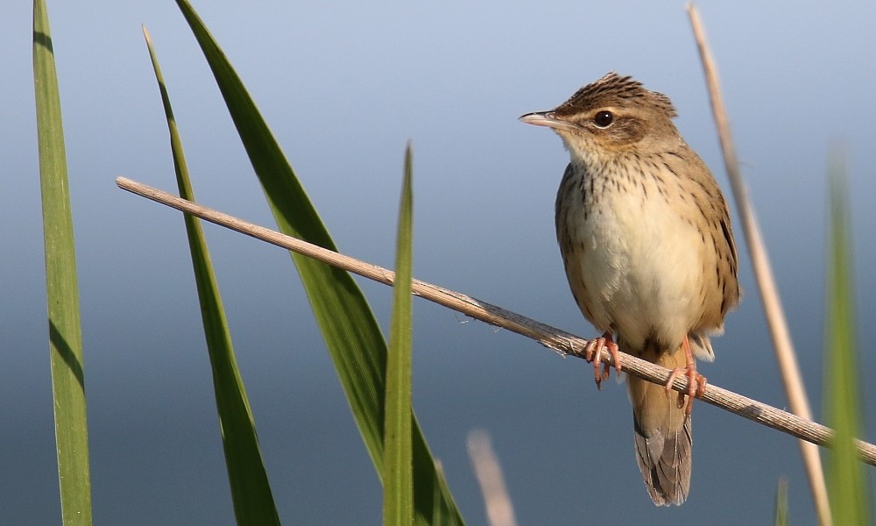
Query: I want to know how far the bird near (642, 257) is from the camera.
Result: It's 33.7 cm away.
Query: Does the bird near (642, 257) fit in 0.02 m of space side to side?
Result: No.
